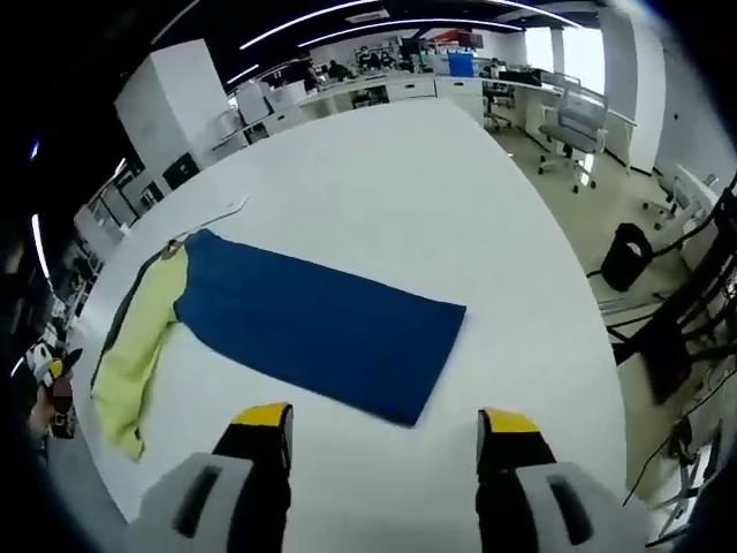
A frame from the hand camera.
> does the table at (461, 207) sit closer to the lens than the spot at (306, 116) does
yes
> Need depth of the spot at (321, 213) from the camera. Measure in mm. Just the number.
273
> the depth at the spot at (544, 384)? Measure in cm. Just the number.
12.5
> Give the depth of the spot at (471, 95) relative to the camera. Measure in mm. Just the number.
1446
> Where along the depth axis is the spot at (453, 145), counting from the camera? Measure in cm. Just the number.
33.0
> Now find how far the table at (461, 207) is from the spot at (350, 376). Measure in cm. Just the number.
19.5
